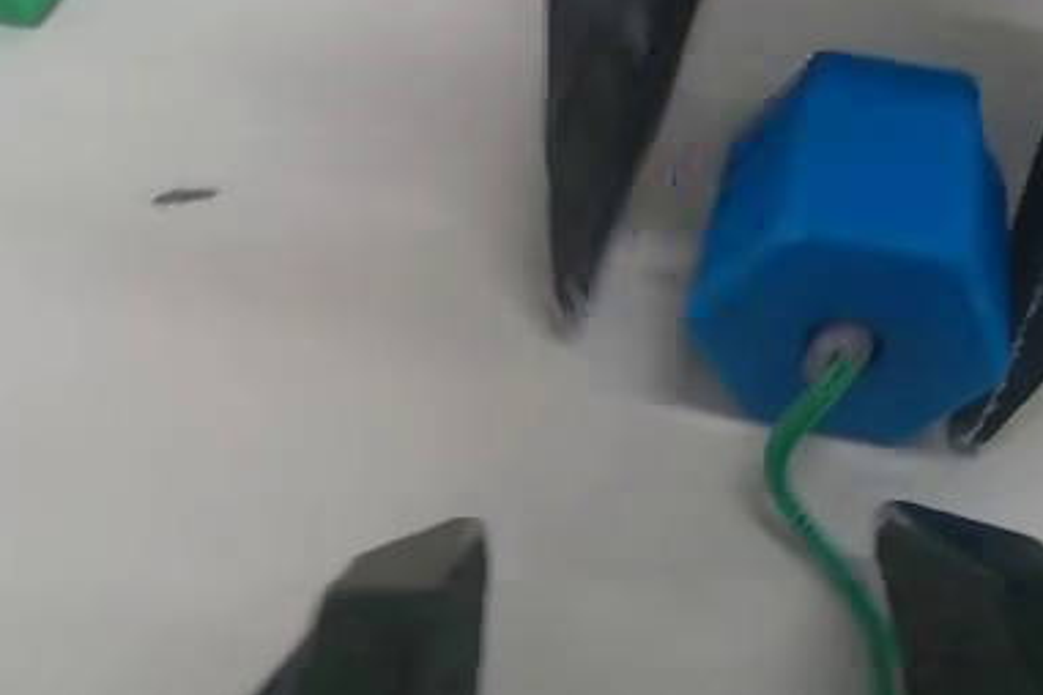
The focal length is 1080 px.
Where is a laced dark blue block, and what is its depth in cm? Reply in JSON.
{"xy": [847, 247], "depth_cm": 9.9}
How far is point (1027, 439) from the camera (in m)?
0.12
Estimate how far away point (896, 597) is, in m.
0.09
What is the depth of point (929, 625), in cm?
8.2
